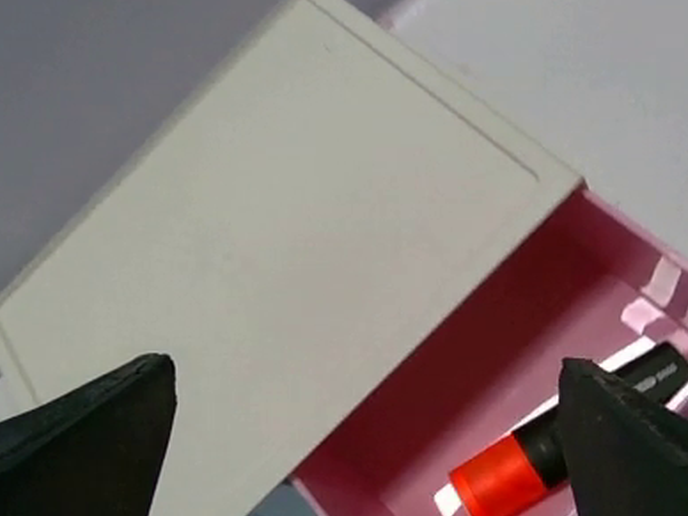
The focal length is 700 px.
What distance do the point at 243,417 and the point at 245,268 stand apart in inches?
2.37

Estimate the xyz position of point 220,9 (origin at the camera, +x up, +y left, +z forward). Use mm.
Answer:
(161, 79, 466)

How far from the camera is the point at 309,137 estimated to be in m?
0.294

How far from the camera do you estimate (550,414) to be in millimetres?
273

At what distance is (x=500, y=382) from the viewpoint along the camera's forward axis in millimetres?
299

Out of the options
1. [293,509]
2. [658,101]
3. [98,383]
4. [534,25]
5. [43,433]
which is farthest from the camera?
[534,25]

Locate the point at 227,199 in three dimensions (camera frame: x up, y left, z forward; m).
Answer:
(0.024, 0.049, 0.300)

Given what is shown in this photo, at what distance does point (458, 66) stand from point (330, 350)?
0.287 meters

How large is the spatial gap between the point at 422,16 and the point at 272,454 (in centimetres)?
36.3

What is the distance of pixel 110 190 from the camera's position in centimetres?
33.0

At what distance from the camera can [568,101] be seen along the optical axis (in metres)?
0.431

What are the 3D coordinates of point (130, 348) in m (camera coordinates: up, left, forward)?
(-0.038, 0.088, 0.294)

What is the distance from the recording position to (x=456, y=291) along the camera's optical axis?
242 millimetres

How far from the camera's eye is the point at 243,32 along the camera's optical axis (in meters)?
0.487

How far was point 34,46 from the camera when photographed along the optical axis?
42.2 centimetres

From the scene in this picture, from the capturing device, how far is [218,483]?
25.4 centimetres

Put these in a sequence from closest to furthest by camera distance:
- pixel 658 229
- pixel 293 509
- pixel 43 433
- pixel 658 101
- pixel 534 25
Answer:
pixel 43 433
pixel 293 509
pixel 658 229
pixel 658 101
pixel 534 25

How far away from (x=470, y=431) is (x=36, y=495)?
22.9 cm

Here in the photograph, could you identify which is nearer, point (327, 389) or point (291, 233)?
point (327, 389)

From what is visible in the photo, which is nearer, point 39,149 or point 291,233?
point 291,233

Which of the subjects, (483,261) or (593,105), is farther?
(593,105)

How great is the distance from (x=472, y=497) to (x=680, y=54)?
301 millimetres

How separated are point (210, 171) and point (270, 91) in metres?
0.044
